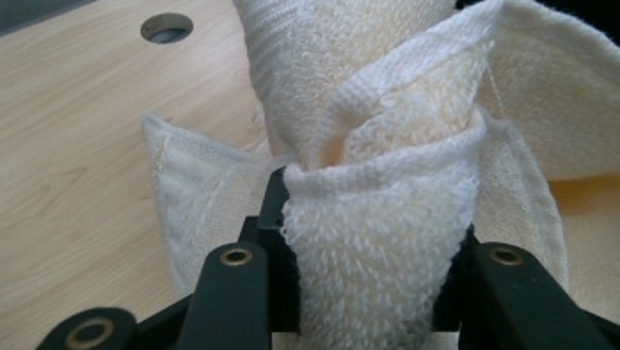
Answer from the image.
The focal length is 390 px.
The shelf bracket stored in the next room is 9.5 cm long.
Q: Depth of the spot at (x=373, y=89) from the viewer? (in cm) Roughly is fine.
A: 8 centimeters.
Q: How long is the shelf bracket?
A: The shelf bracket is 9.5 cm long.
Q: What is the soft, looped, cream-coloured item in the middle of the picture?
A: It is a terry cloth, like a towel or washcloth.
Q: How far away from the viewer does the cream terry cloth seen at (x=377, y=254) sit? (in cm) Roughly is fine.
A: 7 centimeters.
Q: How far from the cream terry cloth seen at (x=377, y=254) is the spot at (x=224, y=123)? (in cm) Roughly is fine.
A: 25 centimeters.
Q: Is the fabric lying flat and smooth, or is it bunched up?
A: It is bunched up and folded over itself.
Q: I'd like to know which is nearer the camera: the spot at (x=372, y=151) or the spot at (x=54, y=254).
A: The spot at (x=372, y=151).
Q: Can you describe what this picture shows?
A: A black robot gripper is holding a bunched cream terry cloth over a light wood-grain surface.
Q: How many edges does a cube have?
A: A cube has 12 edges.
